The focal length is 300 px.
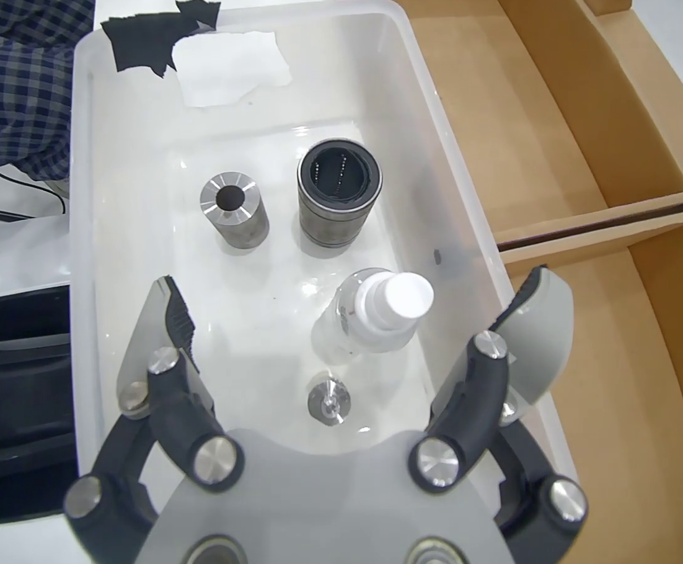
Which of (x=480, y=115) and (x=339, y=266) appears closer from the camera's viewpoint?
(x=339, y=266)

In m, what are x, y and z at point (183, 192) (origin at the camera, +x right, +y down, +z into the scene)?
(-0.131, -0.073, 0.235)

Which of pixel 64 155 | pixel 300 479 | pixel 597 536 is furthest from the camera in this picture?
pixel 64 155

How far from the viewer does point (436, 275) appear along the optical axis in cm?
19.3

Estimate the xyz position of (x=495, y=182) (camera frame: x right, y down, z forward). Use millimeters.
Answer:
(140, -91, 261)

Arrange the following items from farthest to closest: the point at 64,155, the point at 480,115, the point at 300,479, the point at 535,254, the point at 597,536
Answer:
the point at 64,155 > the point at 480,115 > the point at 597,536 > the point at 535,254 > the point at 300,479

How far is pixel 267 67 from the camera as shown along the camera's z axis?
191mm

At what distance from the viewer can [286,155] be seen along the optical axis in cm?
24.8

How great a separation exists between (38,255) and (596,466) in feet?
2.369

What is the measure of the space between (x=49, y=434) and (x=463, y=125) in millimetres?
711

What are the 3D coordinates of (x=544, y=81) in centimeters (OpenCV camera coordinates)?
(22.1, -21.7, 29.0)

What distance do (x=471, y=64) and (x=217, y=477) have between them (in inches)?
15.16

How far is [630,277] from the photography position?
0.256m

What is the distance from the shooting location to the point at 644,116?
21.7cm

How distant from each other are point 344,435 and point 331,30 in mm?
273

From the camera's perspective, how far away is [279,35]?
17.1 centimetres

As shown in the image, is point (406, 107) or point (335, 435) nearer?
point (406, 107)

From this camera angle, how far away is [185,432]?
0.070 meters

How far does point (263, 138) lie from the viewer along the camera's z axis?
24.9cm

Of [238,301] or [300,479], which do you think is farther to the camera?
[238,301]

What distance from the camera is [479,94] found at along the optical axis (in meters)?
0.279

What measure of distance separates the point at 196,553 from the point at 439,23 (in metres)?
0.431

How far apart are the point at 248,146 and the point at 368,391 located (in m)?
0.223
